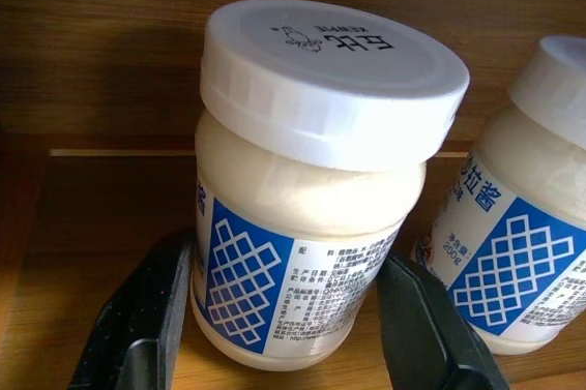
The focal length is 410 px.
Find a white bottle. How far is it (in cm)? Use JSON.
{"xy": [330, 101], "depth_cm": 6.2}
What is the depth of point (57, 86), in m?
0.18
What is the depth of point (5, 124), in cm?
18.7
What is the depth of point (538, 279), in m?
0.12
